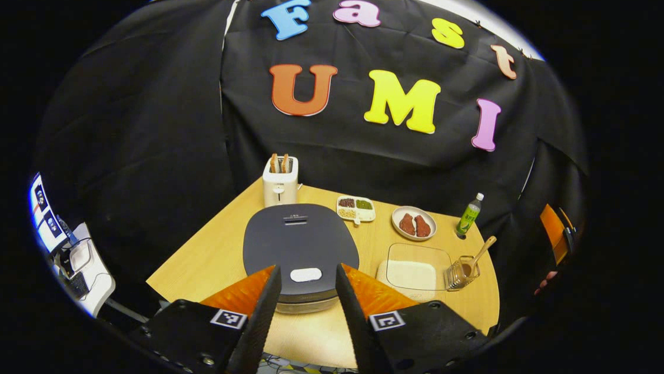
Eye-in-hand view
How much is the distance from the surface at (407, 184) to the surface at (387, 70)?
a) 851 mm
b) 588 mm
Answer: b
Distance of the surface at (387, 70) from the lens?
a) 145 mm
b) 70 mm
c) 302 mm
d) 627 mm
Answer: d
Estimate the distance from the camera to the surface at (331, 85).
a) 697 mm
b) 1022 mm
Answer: a
